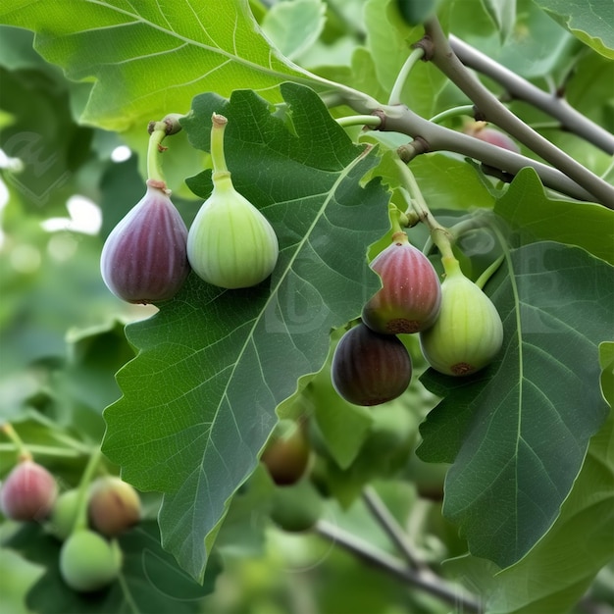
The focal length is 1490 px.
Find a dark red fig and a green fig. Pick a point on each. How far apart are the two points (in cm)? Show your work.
Dark red fig: pixel (147, 251), depth ≈ 70.6 cm
Green fig: pixel (230, 230), depth ≈ 69.1 cm
Offset across the image ≈ 4.1 cm
Depth offset = 70.6 - 69.1 = 1.5 cm
Distance = √(offset across the image² + depth offset²) = √(4.1² + 1.5²) = 4.4 cm
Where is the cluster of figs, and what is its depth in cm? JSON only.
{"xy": [180, 249], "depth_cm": 71.8}
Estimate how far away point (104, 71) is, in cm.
80.4
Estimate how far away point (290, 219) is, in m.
0.74
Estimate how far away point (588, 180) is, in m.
0.78
